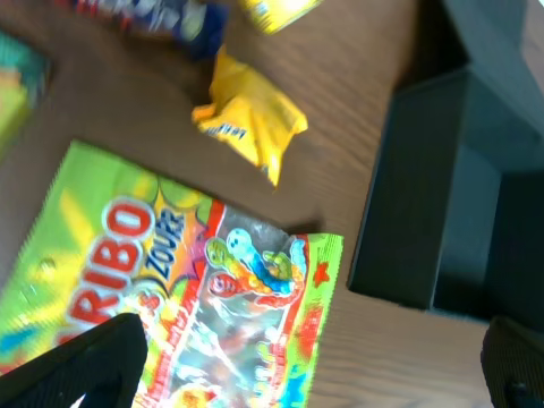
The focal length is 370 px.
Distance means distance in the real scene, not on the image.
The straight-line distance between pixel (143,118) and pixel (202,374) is 16 centimetres.
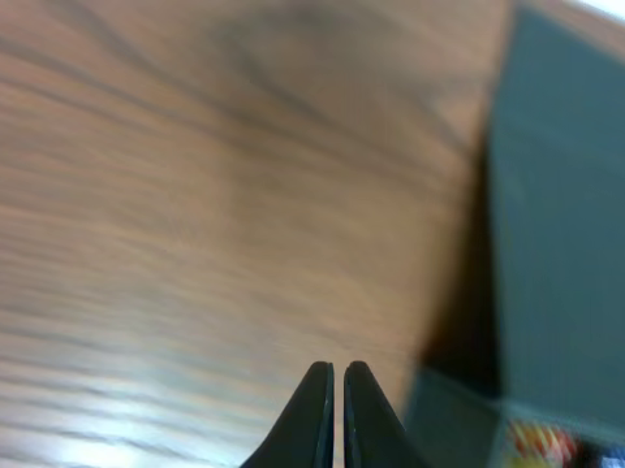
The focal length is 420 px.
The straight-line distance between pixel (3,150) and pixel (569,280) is 29 centimetres.
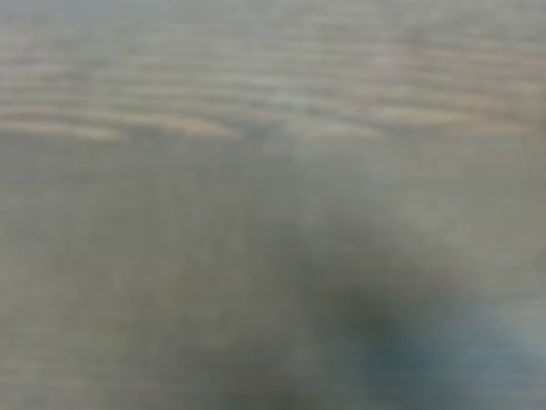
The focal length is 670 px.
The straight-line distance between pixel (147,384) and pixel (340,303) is 9 centimetres.
